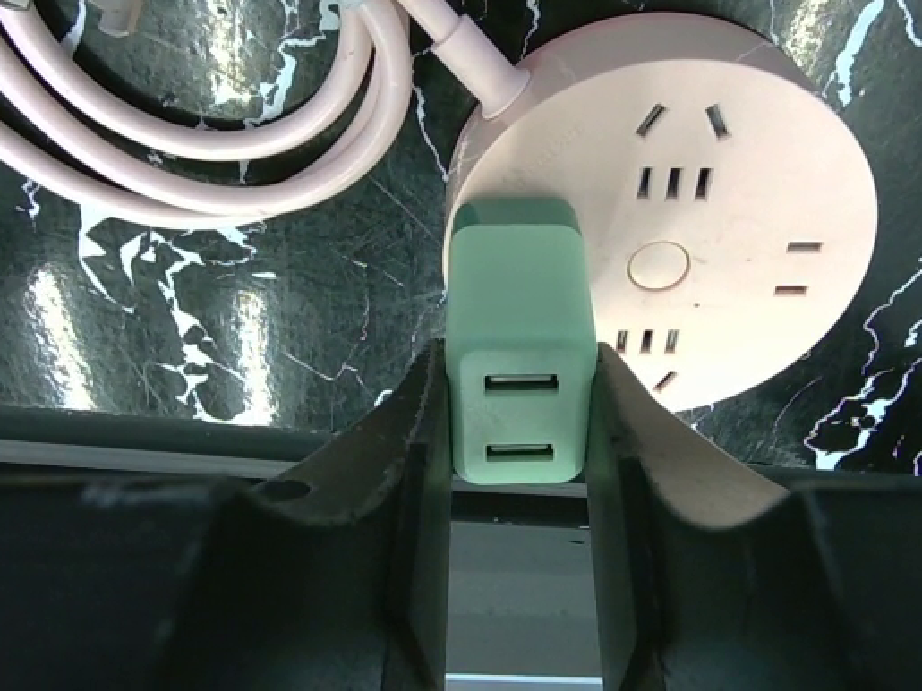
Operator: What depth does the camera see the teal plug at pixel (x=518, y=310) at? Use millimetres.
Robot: ~121 mm
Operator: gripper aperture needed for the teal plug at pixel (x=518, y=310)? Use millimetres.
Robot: ~25 mm
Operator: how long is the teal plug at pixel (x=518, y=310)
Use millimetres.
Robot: ~56 mm
